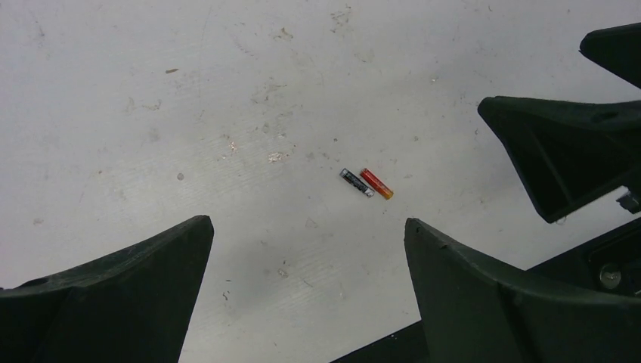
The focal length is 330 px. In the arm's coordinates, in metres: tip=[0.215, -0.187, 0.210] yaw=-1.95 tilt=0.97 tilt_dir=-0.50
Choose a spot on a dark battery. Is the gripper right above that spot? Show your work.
Dark battery: at (348, 175)
Going straight down, the gripper lands at: (281, 215)
Error right in the image: about 0.069 m
Error up in the image: about 0.043 m
Image right, in the arm's axes = (cos(yaw), sin(yaw)) = (cos(-1.95), sin(-1.95)) = (-0.370, -0.929)
Image up, in the arm's axes = (-sin(yaw), cos(yaw)) = (0.929, -0.370)
Move = error right * image right + error up * image up = 0.069 * (-0.370, -0.929) + 0.043 * (0.929, -0.370) = (0.014, -0.080) m
New position = tip + move = (0.215, -0.187) + (0.014, -0.080) = (0.229, -0.267) m
Distance to move = sqrt(0.014^2 + (-0.080)^2) = 0.081 m
Lined up (within 0.02 m)? 0.081 >= 0.02, so no
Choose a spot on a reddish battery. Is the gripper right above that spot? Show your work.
Reddish battery: at (370, 178)
Going straight down, the gripper lands at: (281, 215)
Error right in the image: about 0.095 m
Error up in the image: about 0.041 m
Image right, in the arm's axes = (cos(yaw), sin(yaw)) = (cos(-1.95), sin(-1.95)) = (-0.370, -0.929)
Image up, in the arm's axes = (-sin(yaw), cos(yaw)) = (0.929, -0.370)
Move = error right * image right + error up * image up = 0.095 * (-0.370, -0.929) + 0.041 * (0.929, -0.370) = (0.003, -0.103) m
New position = tip + move = (0.215, -0.187) + (0.003, -0.103) = (0.218, -0.290) m
Distance to move = sqrt(0.003^2 + (-0.103)^2) = 0.103 m
Lined up (within 0.02 m)? 0.103 >= 0.02, so no
